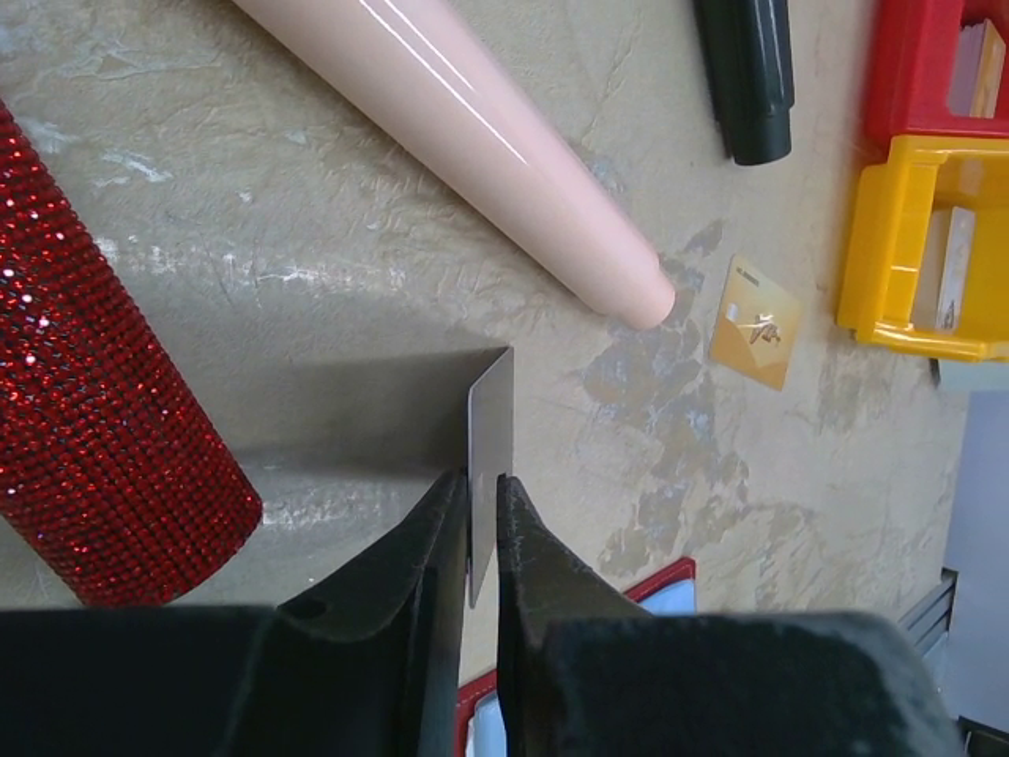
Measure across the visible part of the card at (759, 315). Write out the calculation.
Real size ≈ 5.3 cm
Opposite edges: (744, 374), (768, 281)
Size in the image = √((768 - 744)² + (374 - 281)²) = 96 px
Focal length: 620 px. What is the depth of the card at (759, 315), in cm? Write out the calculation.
Depth = focal length · real size / size in the image = 620 · 5.3 / 96 = 34.2 cm
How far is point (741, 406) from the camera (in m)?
0.33
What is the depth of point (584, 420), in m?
0.25
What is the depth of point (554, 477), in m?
0.24
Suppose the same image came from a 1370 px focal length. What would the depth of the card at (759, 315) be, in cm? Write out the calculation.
Depth = focal length · real size / size in the image = 1370 · 5.3 / 96 = 75.6 cm
